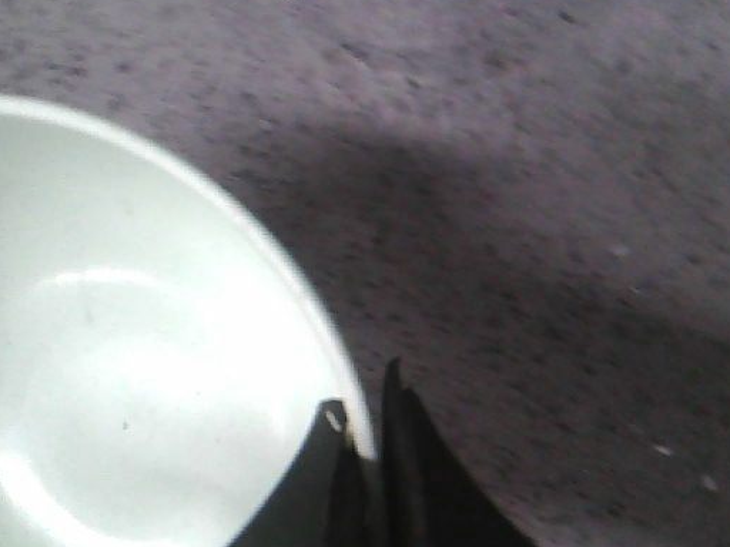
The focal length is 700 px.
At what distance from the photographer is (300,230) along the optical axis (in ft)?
0.72

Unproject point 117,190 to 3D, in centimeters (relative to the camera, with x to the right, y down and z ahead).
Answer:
(-4.4, -1.5, 12.6)

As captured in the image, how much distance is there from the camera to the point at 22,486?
0.15 metres

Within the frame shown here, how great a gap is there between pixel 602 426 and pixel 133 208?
0.14 meters

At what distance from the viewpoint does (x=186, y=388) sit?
141 mm

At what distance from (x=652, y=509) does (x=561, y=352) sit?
0.161 ft

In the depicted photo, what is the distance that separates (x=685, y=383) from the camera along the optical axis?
200 mm

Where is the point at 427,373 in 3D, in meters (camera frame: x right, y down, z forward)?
(0.019, 0.030, 0.211)

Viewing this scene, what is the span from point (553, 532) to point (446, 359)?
56 millimetres

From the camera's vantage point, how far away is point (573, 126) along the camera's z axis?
20.9cm

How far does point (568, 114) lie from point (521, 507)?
0.12 metres

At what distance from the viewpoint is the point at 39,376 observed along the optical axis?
145mm

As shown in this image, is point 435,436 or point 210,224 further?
point 210,224

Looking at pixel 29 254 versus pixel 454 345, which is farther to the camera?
pixel 454 345

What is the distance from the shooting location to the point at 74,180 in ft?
0.41

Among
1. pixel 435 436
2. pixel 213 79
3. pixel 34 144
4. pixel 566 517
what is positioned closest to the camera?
pixel 435 436

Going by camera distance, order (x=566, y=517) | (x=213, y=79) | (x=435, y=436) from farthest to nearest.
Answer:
(x=213, y=79), (x=566, y=517), (x=435, y=436)

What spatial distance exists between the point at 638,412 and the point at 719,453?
0.02 meters

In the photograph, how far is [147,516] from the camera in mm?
144

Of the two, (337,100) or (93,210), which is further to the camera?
(337,100)

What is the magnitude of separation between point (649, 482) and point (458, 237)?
87mm

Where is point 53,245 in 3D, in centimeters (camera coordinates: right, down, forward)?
(-6.1, -0.5, 13.6)

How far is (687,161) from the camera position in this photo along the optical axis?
0.20 m
